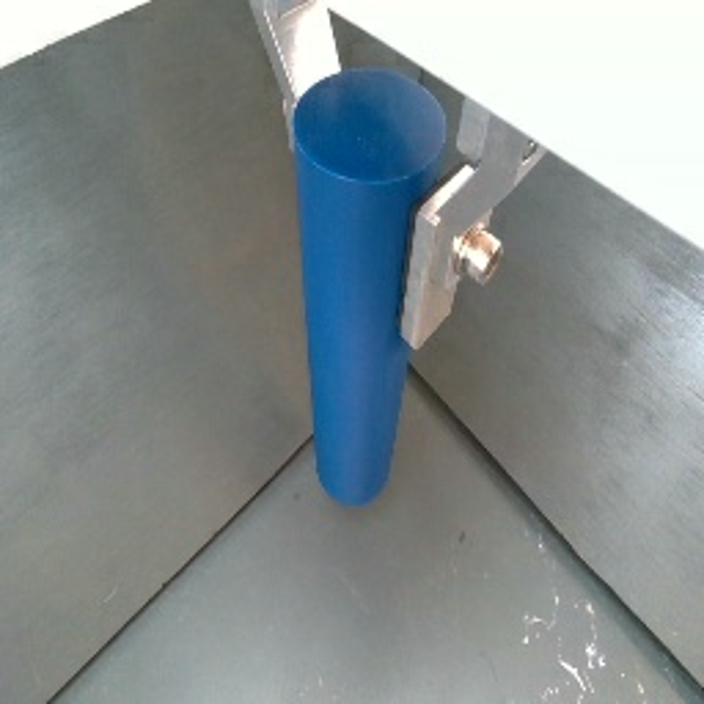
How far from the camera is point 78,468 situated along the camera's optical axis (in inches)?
8.65

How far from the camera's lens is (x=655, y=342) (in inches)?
9.02

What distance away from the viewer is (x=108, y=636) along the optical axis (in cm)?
23.2

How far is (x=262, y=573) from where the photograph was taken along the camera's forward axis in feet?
0.834

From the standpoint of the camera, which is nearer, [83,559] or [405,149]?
[405,149]

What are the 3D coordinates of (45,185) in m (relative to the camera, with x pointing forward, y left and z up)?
(0.206, 0.144, 0.062)

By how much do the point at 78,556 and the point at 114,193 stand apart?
0.143 meters

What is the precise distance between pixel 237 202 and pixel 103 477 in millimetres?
135

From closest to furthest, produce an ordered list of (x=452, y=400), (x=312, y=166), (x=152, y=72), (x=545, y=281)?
(x=312, y=166), (x=152, y=72), (x=545, y=281), (x=452, y=400)

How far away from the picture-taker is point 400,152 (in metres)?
0.114

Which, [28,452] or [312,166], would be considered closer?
[312,166]

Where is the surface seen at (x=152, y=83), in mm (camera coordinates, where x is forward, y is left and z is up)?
(226, 101, 108)

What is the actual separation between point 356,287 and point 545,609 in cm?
20.1

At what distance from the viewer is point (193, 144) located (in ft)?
0.781

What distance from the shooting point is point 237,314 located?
0.839ft

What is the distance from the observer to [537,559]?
0.837 ft

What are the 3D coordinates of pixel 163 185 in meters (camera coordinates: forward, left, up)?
(0.232, 0.097, 0.069)

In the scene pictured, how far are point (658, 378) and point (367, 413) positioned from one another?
170 millimetres

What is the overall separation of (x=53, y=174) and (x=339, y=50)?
6.87 inches

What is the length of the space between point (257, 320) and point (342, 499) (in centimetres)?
9.8

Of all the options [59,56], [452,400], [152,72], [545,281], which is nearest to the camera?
[59,56]

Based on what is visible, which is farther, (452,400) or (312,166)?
(452,400)

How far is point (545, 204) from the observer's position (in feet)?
0.856
